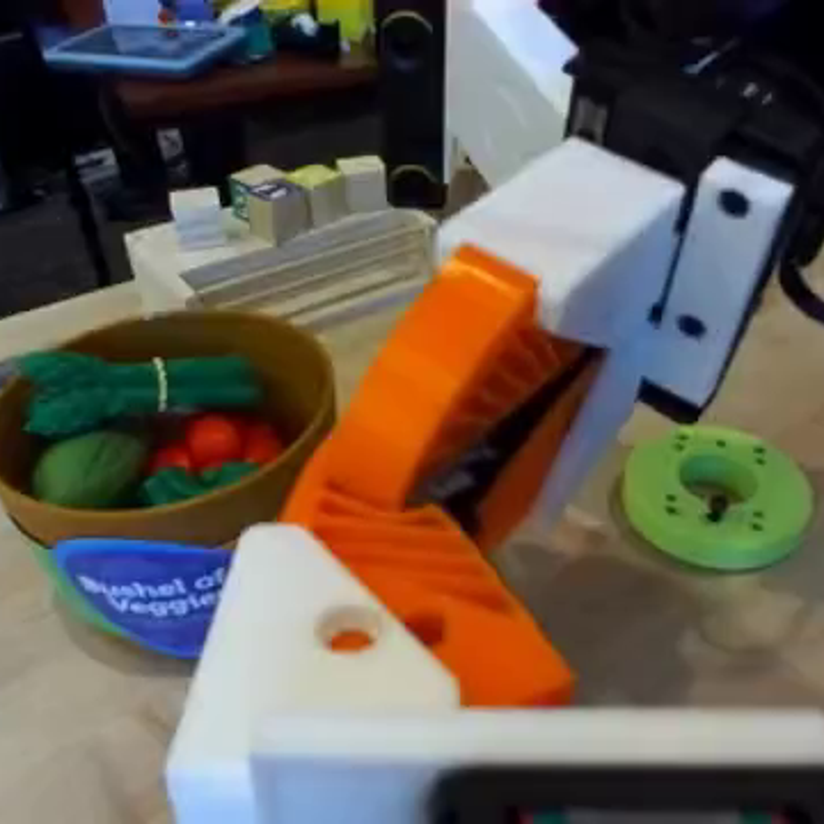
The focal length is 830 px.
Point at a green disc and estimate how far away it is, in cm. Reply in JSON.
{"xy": [717, 490], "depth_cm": 42.1}
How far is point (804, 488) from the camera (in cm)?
40.1
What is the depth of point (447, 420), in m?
0.156
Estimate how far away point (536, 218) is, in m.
0.175
